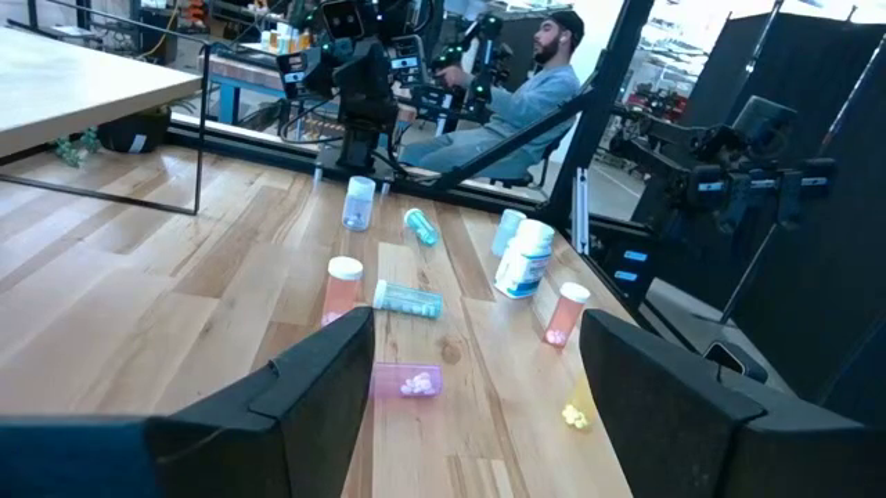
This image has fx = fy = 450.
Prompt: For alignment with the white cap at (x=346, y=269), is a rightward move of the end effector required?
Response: no

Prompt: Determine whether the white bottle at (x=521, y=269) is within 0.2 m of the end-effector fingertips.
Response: no

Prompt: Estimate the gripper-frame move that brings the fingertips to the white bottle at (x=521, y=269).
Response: right: 0.072 m, down: 0.132 m and forward: 0.369 m

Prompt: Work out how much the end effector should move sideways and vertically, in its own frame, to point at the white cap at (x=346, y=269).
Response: left: 0.088 m and down: 0.076 m

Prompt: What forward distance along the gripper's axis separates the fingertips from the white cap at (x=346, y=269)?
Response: 0.228 m

